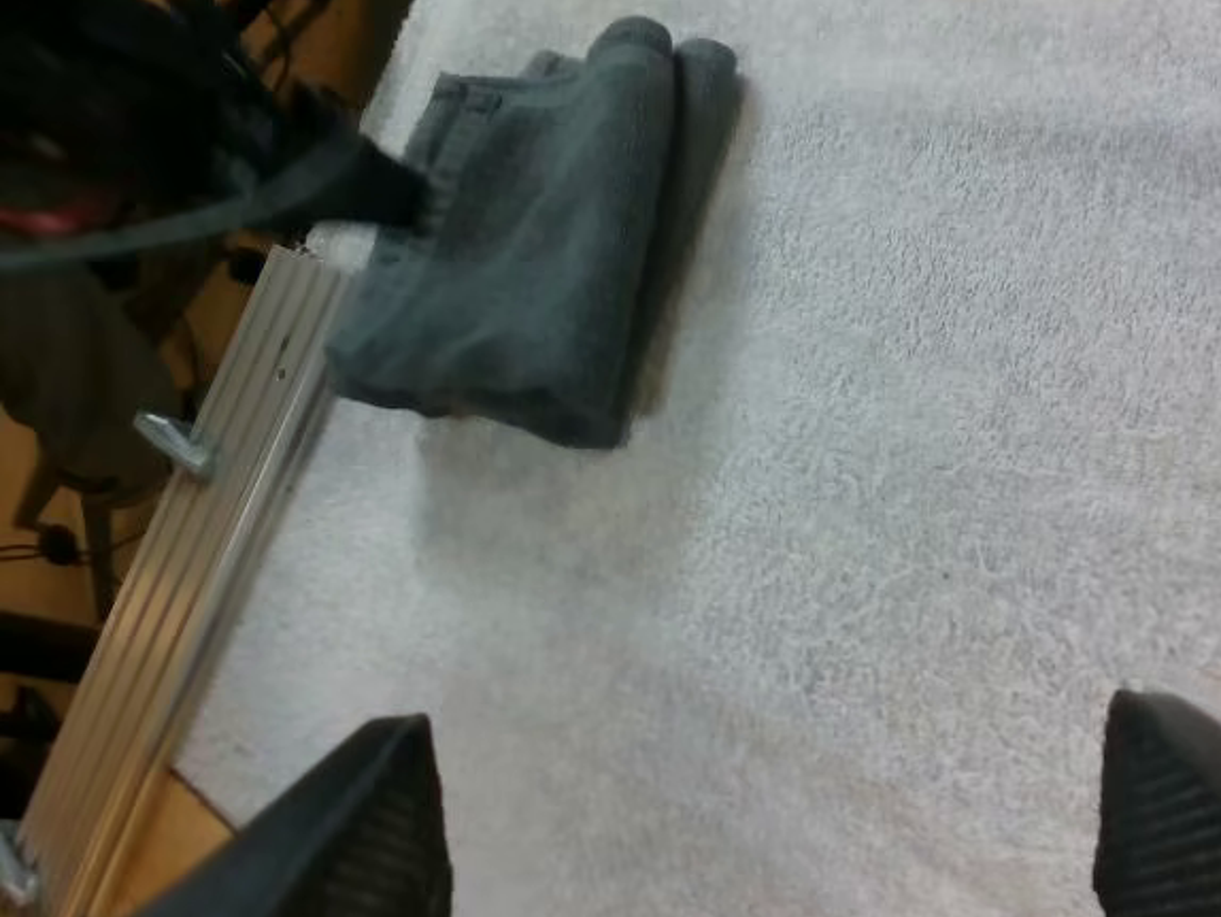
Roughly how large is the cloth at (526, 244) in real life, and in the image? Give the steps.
True size ≈ 15.2 cm
Endpoints: (470, 407), (598, 39)
Apparent size = √((598 − 470)² + (407 − 39)²) = 390 px
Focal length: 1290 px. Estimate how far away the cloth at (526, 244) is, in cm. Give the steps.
Distance = focal length × true size / apparent size = 1290 × 15.2 / 390 = 50.3 cm
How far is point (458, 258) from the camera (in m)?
0.528
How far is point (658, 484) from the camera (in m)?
0.485
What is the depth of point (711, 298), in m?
0.492
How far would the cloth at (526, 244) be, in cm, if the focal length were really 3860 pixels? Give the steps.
Distance = focal length × true size / apparent size = 3860 × 15.2 / 390 = 150.4 cm
